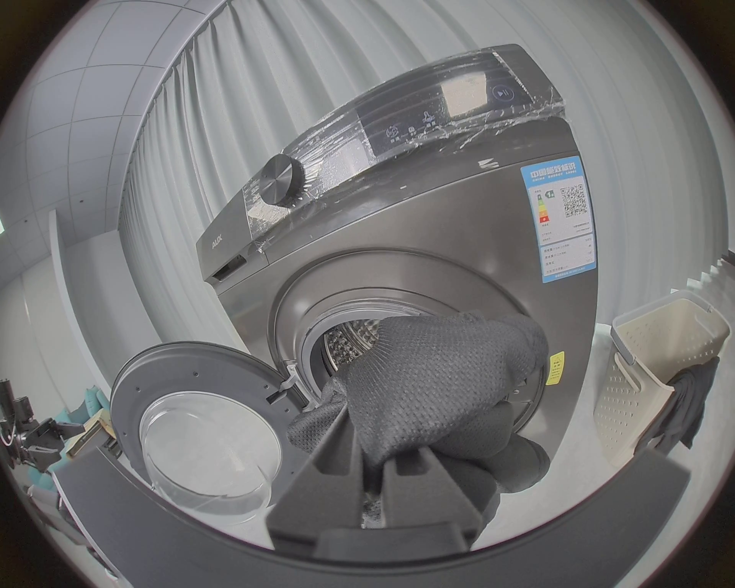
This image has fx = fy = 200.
In terms of depth, which comes first from the camera: the spot at pixel <281, 162> or the garment at <436, 375>?
Answer:
The garment at <436, 375>
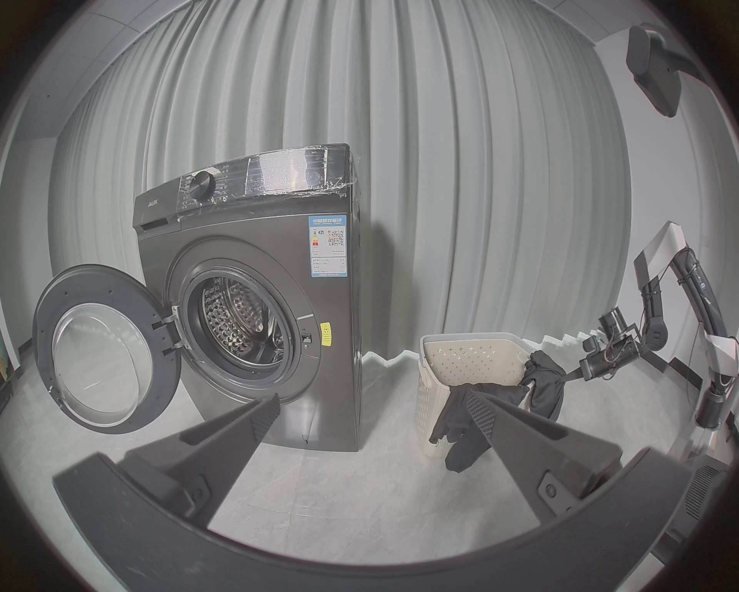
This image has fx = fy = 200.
In terms of depth, which comes first from the camera: the spot at pixel <230, 341> or the spot at pixel <216, 359>?
Answer:
The spot at pixel <216, 359>
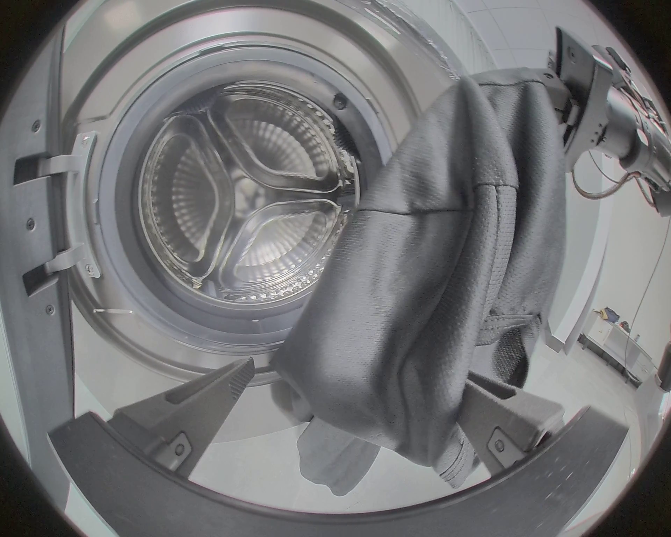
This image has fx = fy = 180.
In terms of depth, which comes first from the camera: the spot at pixel <230, 317> or the spot at pixel <247, 174>?
Answer:
The spot at pixel <230, 317>
